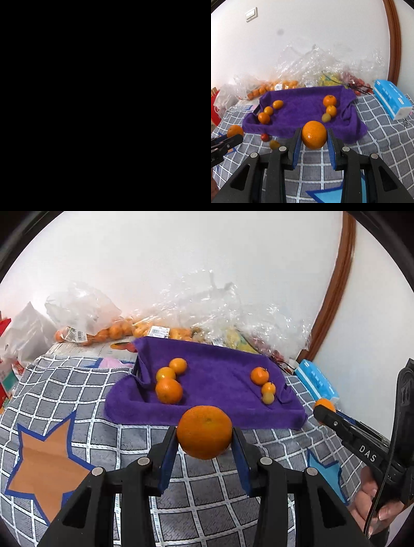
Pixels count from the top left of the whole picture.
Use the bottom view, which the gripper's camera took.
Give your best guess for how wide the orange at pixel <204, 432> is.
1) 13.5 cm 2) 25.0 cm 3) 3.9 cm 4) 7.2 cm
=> 3) 3.9 cm
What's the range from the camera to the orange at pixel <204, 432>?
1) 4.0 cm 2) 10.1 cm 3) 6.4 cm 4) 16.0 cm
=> 2) 10.1 cm
